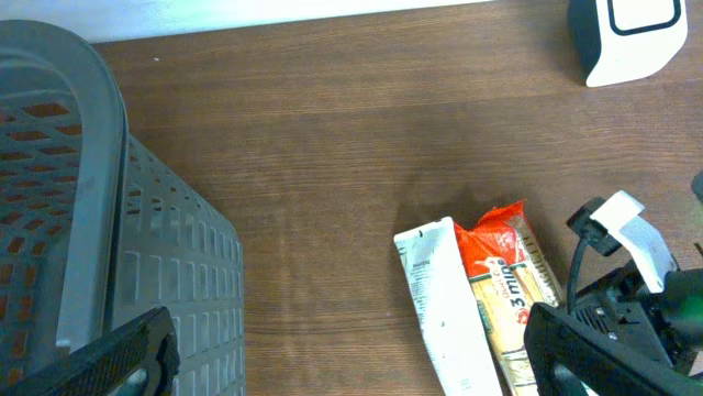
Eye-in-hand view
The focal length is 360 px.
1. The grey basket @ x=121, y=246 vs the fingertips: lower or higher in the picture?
Higher.
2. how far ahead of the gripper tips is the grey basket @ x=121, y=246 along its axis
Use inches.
Approximately 2.1 inches.
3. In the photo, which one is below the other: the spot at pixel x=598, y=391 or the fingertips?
The spot at pixel x=598, y=391.
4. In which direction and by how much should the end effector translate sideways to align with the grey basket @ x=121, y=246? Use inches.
3.8 inches left.
